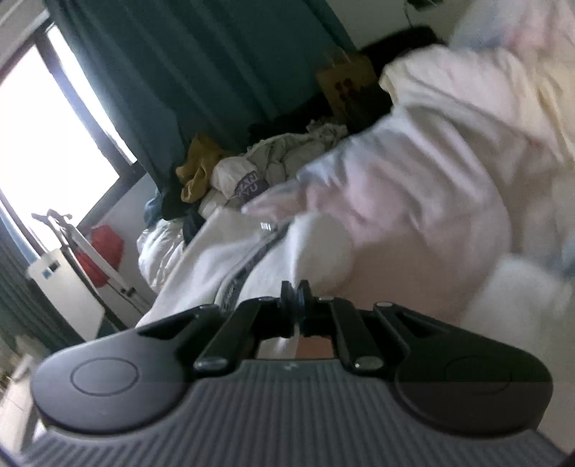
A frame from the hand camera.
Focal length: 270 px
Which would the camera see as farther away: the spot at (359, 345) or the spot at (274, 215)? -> spot at (274, 215)
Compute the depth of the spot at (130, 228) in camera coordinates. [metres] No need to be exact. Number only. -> 1.30
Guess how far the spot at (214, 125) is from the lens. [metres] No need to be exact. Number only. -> 1.29
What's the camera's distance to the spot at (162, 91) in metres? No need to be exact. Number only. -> 1.13
